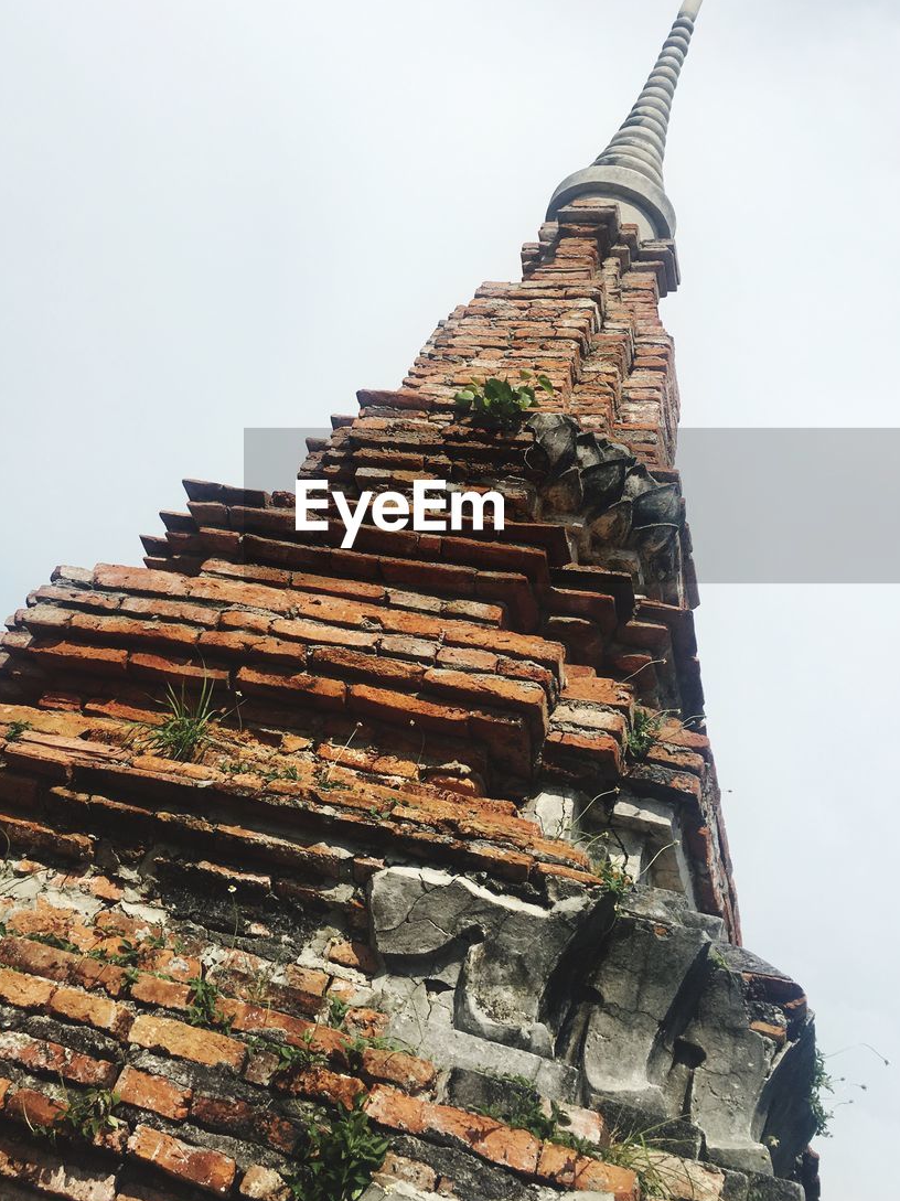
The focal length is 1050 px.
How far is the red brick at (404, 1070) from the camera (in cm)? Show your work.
Edge pixels: (363, 1059), (435, 1083)
Real size ≈ 16.1 cm
Size in pixels = √((435 - 363)² + (1083 - 1059)²) = 76 px
Depth = focal length × real size / size in pixels = 1050 × 16.1 / 76 = 222.4 cm
